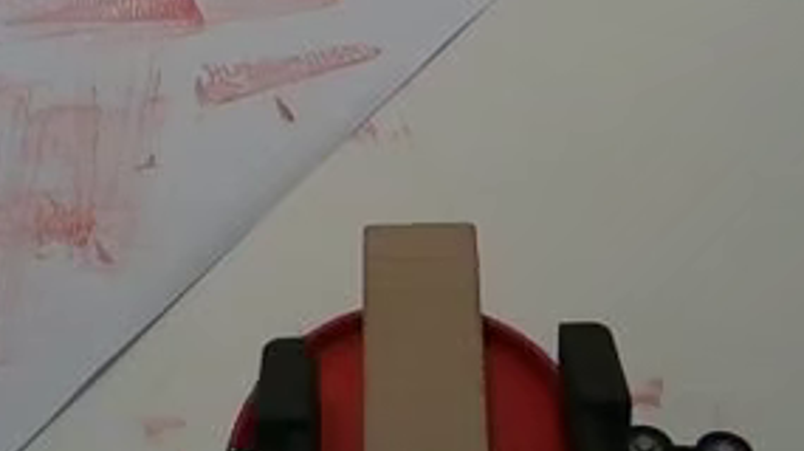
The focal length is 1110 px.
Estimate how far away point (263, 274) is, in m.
0.219
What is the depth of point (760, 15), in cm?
26.9
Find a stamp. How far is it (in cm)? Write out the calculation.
Location: (427, 398)
Endpoints: (366, 398), (487, 396)
Apparent span = √((487 − 366)² + (398 − 396)²) = 121 px
Actual span ≈ 1.7 cm
Depth = focal length × actual span ÷ apparent span = 1110 × 1.7 ÷ 121 = 15.6 cm
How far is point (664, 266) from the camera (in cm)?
22.6
